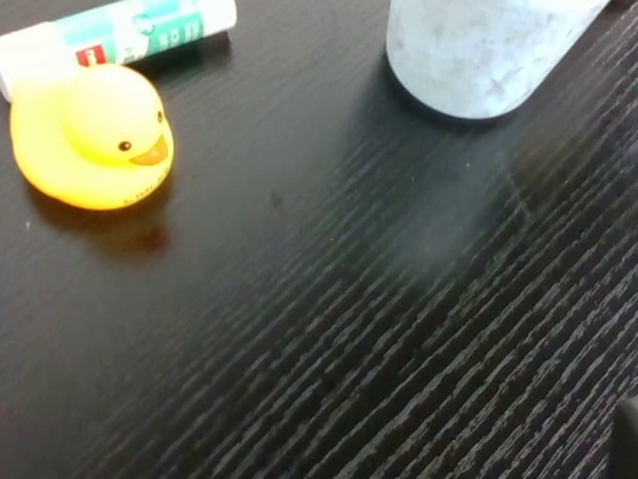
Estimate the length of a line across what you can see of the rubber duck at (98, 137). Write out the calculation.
Real size ≈ 4.7 cm
Edges: (16, 159), (166, 120)
Size in the image = √((166 − 16)² + (159 − 120)²) = 155 px
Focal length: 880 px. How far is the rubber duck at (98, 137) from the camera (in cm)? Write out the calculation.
Distance from the camera = focal length × real size ÷ size in the image = 880 × 4.7 ÷ 155 = 26.7 cm
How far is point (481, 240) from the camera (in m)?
0.295
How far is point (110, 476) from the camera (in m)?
0.236
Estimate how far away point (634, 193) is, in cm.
31.7
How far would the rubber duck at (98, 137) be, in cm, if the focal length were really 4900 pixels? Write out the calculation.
Distance from the camera = focal length × real size ÷ size in the image = 4900 × 4.7 ÷ 155 = 148.6 cm
